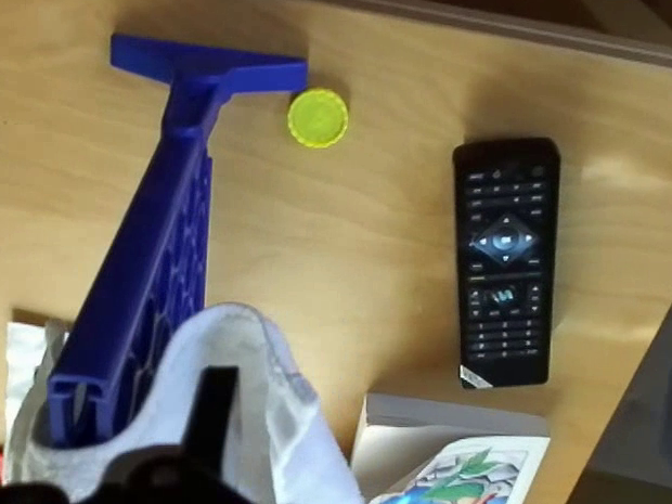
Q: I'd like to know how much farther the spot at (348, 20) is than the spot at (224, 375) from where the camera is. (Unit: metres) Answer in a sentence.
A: The extra depth of the spot at (348, 20) over the spot at (224, 375) is 0.259 meters.
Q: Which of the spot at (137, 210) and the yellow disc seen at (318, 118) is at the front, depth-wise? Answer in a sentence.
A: Between the yellow disc seen at (318, 118) and the spot at (137, 210), the nearer to the camera turns out to be the spot at (137, 210).
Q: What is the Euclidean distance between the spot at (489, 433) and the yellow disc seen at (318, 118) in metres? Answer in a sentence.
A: The distance separating the spot at (489, 433) and the yellow disc seen at (318, 118) is roughly 0.239 meters.
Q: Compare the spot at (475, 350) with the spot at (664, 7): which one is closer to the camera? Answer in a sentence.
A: Of the spot at (475, 350) and the spot at (664, 7), the shallower in depth is the spot at (475, 350).
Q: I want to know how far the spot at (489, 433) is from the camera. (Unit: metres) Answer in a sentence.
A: Along the camera's viewing axis, the spot at (489, 433) is 0.523 meters out.
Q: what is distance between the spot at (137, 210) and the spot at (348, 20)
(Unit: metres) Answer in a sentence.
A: Taking depth into account, the spot at (137, 210) and the spot at (348, 20) are 0.177 meters apart.
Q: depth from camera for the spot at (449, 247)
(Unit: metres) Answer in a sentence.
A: As far as I can tell, the spot at (449, 247) is 0.477 meters from the camera.
